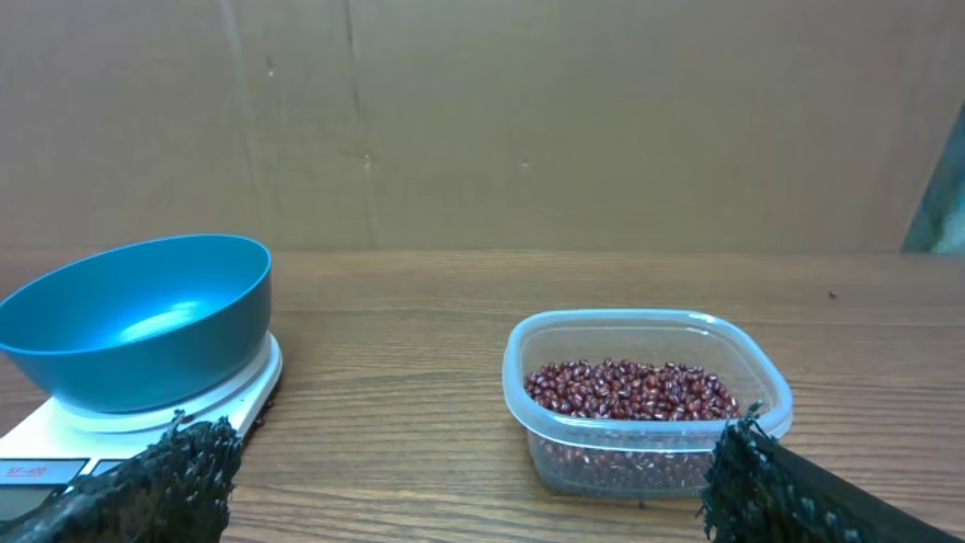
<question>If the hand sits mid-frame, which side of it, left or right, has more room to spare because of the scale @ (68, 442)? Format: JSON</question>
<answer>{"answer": "right"}</answer>
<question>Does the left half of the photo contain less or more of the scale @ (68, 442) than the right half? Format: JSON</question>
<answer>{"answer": "more"}</answer>
